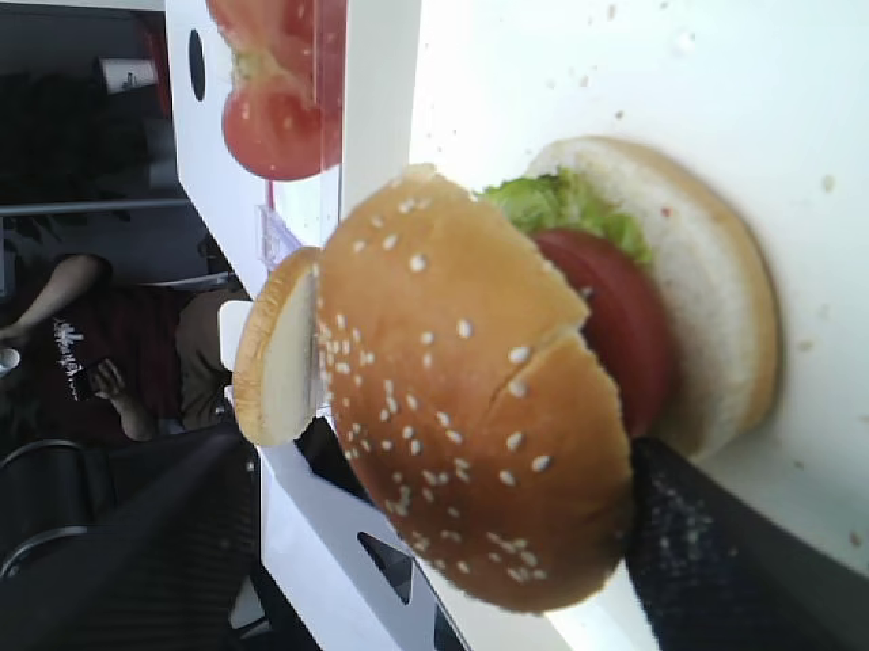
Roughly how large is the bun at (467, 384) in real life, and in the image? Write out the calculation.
True size ~ 8.2 cm
Edges: (393, 183), (549, 607)
Apparent size = sqrt((549 - 393)**2 + (607 - 183)**2) = 452 px
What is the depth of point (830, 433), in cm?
12.1
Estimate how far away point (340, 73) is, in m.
0.24
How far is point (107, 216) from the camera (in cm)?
299.8
